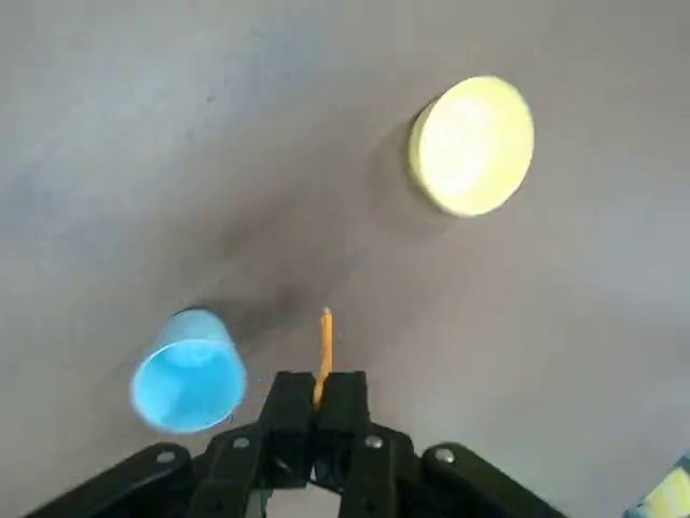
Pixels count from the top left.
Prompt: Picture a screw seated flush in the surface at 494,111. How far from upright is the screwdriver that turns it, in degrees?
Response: 69 deg

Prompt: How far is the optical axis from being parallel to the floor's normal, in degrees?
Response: 25 deg

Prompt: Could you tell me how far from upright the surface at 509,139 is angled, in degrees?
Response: 23 deg

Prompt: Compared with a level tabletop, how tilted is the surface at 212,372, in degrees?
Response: 79 deg

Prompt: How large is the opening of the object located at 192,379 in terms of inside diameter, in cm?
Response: 6.7 centimeters

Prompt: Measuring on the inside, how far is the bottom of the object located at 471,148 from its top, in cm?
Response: 4.5 centimeters

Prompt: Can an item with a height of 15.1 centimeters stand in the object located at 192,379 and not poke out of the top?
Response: no

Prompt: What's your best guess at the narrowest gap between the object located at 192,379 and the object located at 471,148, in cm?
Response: 20.4 centimeters

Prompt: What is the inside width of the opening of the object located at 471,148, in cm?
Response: 11.2 centimeters

